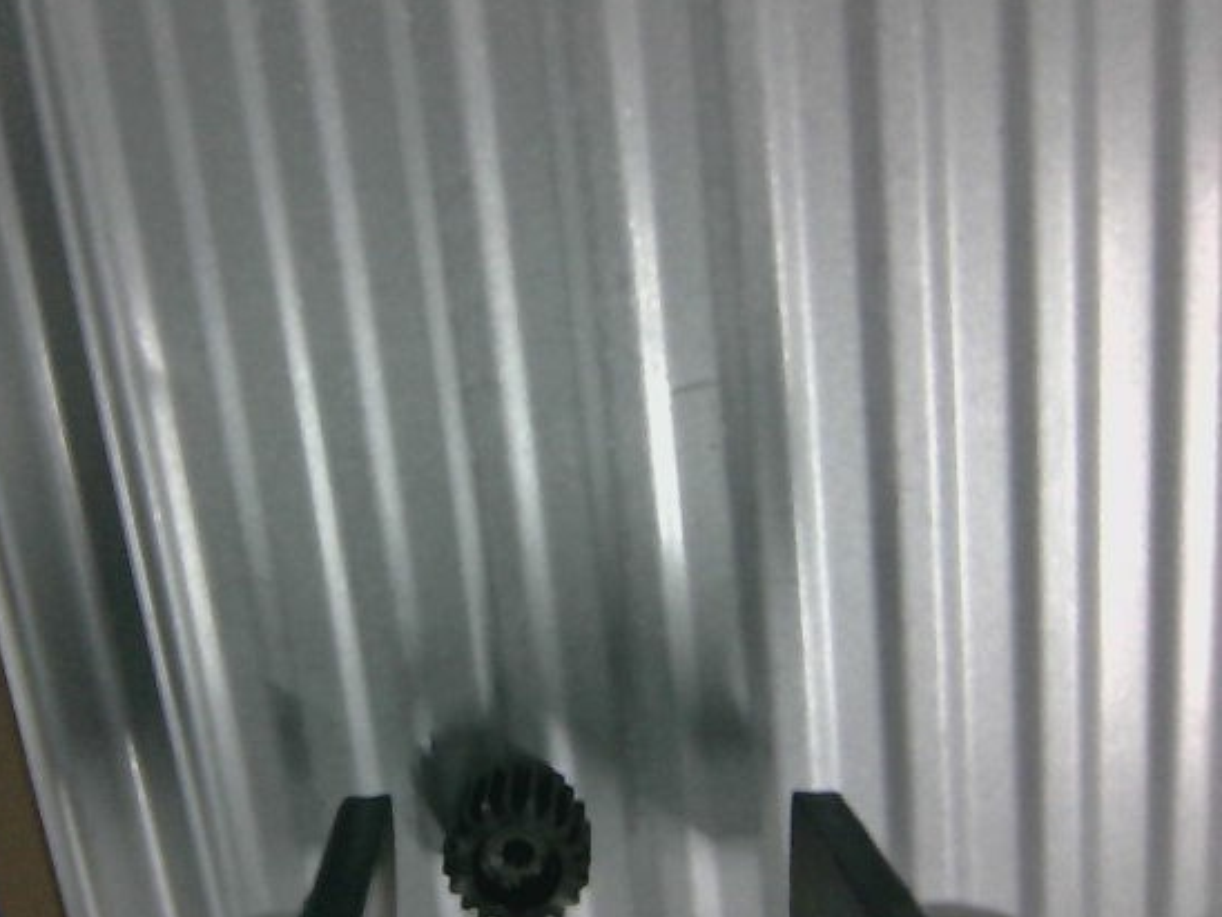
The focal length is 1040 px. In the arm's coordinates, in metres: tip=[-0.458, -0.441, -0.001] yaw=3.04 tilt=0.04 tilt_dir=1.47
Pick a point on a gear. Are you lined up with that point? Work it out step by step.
Gear: pixel (520, 842)
Where the gripper would land: (589, 846)
Gap right in the picture ≈ -0.010 m
Gap up in the picture ≈ 0.004 m
Picture right, in the arm's axes = (cos(yaw), sin(yaw)) = (cos(3.04), sin(3.04)) = (-0.995, 0.101)
Picture up, in the arm's axes = (-sin(yaw), cos(yaw)) = (-0.101, -0.995)
Move = gap right · picture right + gap up · picture up = -0.010 · (-0.995, 0.101) + 0.004 · (-0.101, -0.995) = (0.010, -0.005) m
Goal = tip + move = (-0.458, -0.441) + (0.010, -0.005) = (-0.448, -0.446) m
Distance to move = √(0.010² + (-0.005)²) = 0.011 m
Lined up (within 0.02 m)? 0.011 < 0.02, so yes
